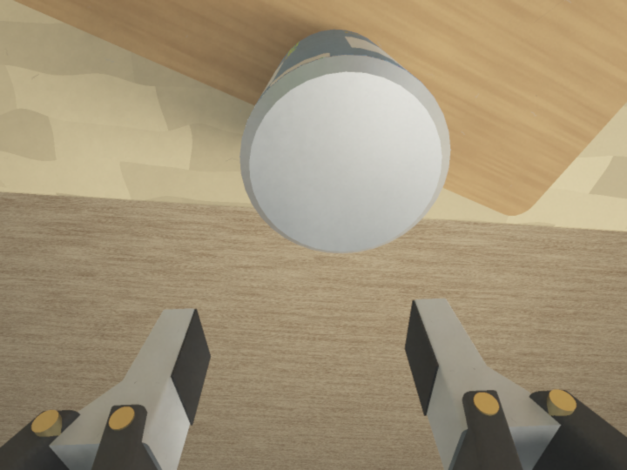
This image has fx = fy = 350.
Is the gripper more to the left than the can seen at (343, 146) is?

Yes

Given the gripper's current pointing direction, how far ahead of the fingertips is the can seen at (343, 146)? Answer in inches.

1.6 inches ahead.

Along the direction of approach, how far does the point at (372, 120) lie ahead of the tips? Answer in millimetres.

I'd say 41 millimetres.

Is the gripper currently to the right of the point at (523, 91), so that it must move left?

No

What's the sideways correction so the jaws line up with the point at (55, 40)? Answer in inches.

That's 5.5 inches to the left.

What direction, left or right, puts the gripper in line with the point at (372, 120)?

Right, judging by the image.

